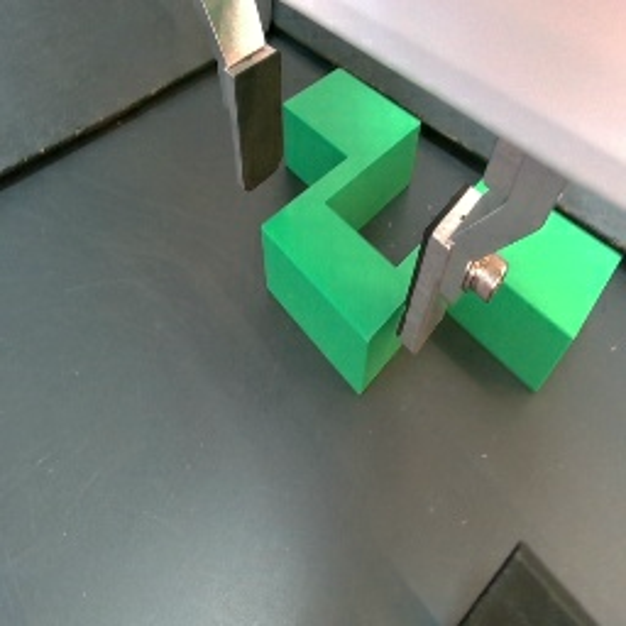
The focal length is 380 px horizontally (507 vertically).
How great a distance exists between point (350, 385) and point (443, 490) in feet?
0.151

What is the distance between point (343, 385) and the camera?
0.161 meters

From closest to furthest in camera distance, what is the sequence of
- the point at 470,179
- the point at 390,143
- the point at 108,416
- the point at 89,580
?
the point at 89,580 → the point at 108,416 → the point at 390,143 → the point at 470,179

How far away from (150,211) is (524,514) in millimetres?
206

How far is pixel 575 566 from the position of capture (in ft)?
0.421

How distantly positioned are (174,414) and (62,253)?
0.331 feet

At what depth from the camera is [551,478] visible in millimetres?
142

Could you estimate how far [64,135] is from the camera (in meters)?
0.232

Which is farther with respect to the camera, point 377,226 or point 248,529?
point 377,226

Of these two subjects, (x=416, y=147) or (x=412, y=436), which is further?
(x=416, y=147)

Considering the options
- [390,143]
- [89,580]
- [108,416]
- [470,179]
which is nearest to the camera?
[89,580]

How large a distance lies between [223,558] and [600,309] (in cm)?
18.6

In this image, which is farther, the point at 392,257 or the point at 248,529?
the point at 392,257

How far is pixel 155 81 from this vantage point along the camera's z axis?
0.258 meters

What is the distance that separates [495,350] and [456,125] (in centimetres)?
11.6

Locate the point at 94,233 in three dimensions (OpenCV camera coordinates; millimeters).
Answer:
(-113, -33, 204)

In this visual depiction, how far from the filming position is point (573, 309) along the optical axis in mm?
141

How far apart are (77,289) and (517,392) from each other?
205mm

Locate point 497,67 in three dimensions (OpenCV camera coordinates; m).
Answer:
(0.031, -0.030, 0.061)

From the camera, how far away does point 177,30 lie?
0.865 feet

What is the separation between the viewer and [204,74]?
0.282 m

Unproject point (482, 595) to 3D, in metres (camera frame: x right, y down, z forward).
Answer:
(0.047, 0.056, 0.101)

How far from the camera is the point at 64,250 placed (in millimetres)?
198
